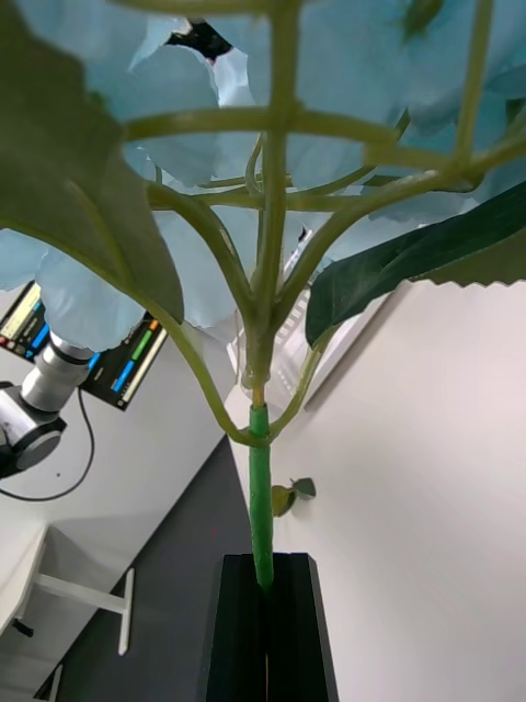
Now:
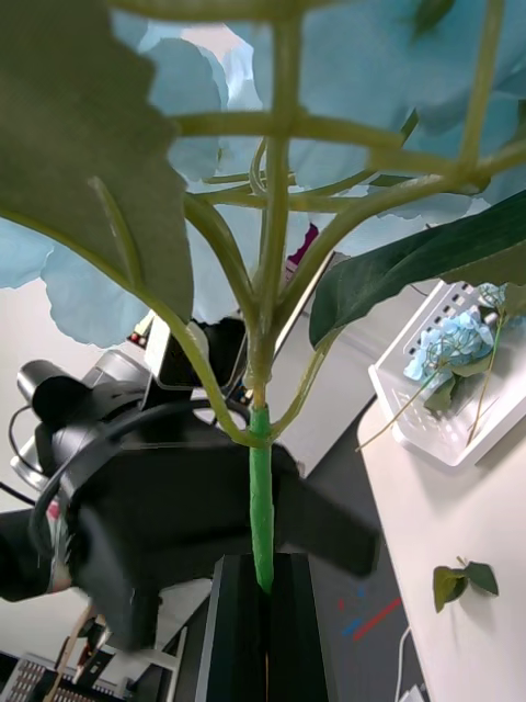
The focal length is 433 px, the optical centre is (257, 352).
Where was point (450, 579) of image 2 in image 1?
[284, 495]
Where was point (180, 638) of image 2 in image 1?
[54, 680]
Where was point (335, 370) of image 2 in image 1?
[213, 377]
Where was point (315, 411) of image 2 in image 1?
[194, 418]
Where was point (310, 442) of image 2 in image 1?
[191, 449]
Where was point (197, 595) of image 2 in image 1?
[75, 625]
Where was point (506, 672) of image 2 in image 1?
[317, 545]
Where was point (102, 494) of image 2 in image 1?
out of view
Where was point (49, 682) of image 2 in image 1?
out of view
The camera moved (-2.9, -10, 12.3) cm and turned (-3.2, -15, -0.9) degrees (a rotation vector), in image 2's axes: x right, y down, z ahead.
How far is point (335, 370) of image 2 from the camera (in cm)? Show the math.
Match in image 1: (213, 377)
Lens distortion: small
Corrected for the turn = (213, 377) rotated by (3.2, 15, 0.9) degrees = (327, 353)
Disparity in y = 353 - 370 = -17 px
Pixels from centre = 353 - 352 = 1 px
Depth = (focal length * move down - pixels from centre * move ahead) / disparity = (433 * (-10) - 1 * 12.3) / (-17) = (-4330 - 12.3) / (-17) = -4342.3 / (-17) = 255.4 cm
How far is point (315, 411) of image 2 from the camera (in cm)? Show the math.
Match in image 1: (194, 418)
Lens distortion: small
Corrected for the turn = (194, 418) rotated by (3.2, 15, 0.9) degrees = (307, 393)
Disparity in y = 393 - 411 = -18 px
Pixels from centre = 393 - 352 = 41 px
Depth = (focal length * move down - pixels from centre * move ahead) / disparity = (433 * (-10) - 41 * 12.3) / (-18) = (-4330 - 504.3) / (-18) = -4834.3 / (-18) = 268.6 cm
